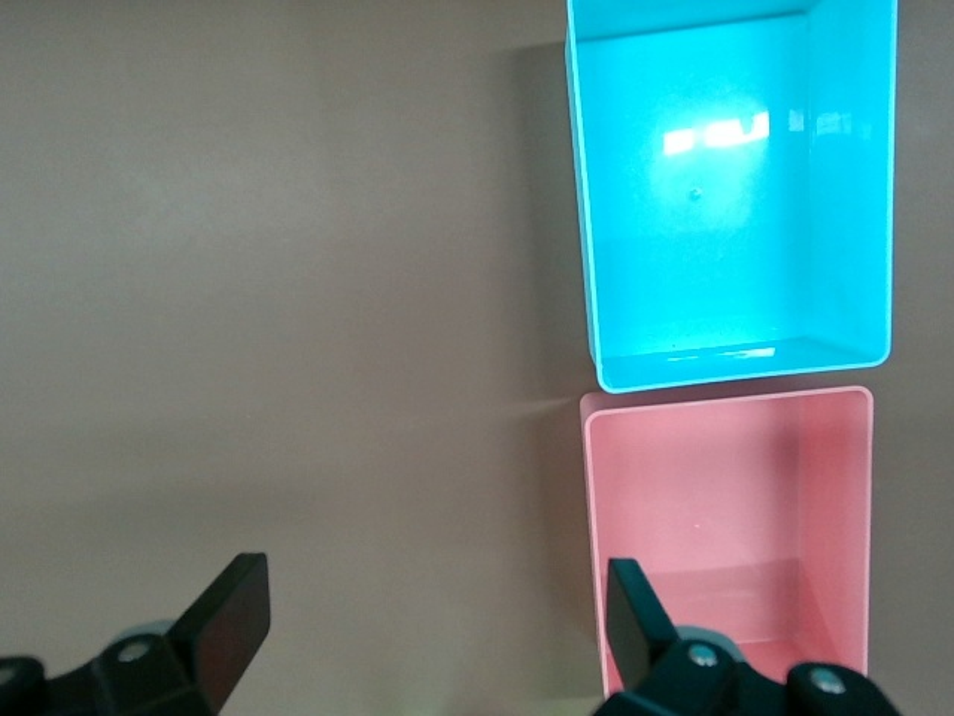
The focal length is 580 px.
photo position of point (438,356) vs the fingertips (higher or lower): higher
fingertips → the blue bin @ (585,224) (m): 0.368
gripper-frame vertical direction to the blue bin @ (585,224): up
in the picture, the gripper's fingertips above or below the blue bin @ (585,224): below
